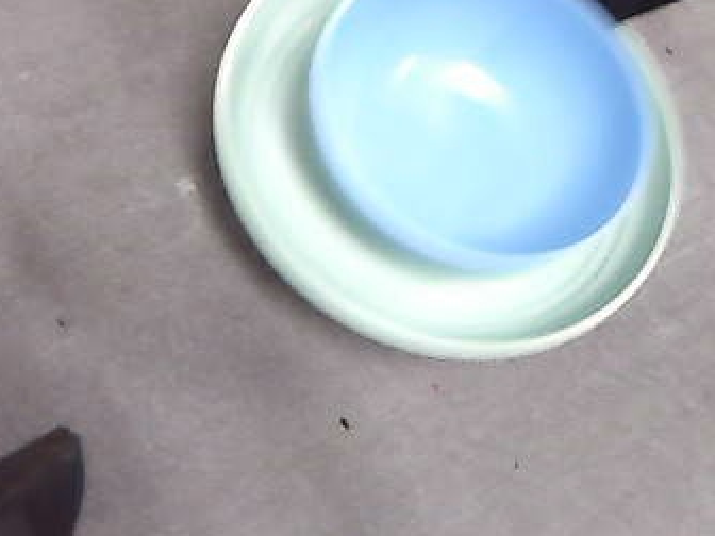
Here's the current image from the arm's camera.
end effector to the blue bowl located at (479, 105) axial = 35.6 centimeters
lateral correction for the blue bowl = right
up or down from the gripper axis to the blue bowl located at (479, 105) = down
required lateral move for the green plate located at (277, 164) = left
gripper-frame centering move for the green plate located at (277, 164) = 7.4 centimeters left / 5.5 centimeters down
